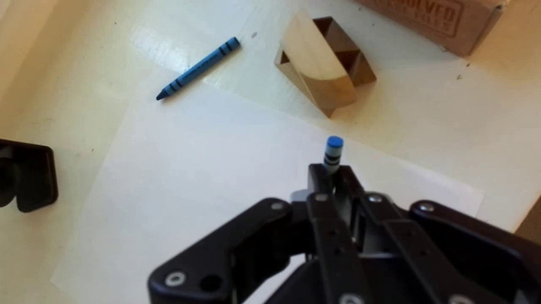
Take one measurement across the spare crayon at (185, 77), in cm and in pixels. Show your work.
Actual size ≈ 8.6 cm
Opposite edges: (156, 99), (238, 40)
Apparent size = √((238 − 156)² + (99 − 40)²) = 101 px
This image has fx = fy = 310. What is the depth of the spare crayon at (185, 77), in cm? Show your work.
Distance = focal length × actual size / apparent size = 310 × 8.6 / 101 = 26.4 cm
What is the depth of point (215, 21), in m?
0.264
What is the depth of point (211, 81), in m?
0.257
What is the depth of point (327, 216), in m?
0.111
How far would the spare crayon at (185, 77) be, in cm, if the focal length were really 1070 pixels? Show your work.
Distance = focal length × actual size / apparent size = 1070 × 8.6 / 101 = 91.1 cm
